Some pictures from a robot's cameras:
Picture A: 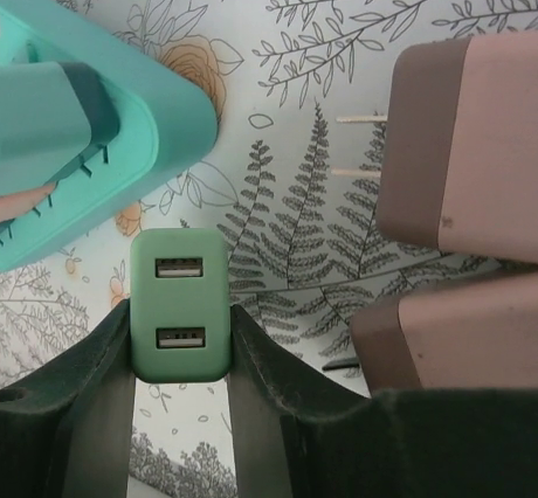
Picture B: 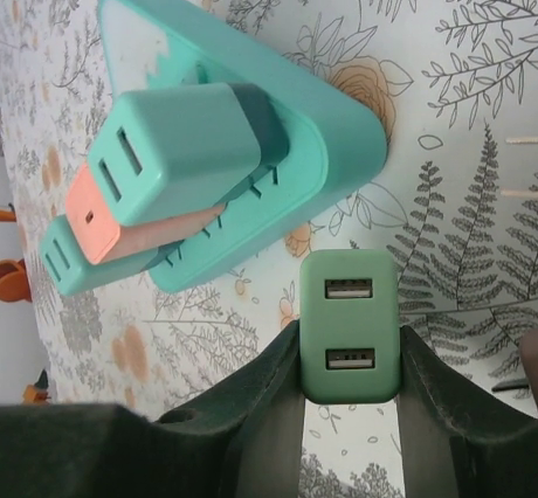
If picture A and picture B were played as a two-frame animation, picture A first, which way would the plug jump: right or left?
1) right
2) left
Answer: 1
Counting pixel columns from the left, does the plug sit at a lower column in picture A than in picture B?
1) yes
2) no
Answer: 1
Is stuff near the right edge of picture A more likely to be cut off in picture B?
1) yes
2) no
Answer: 1
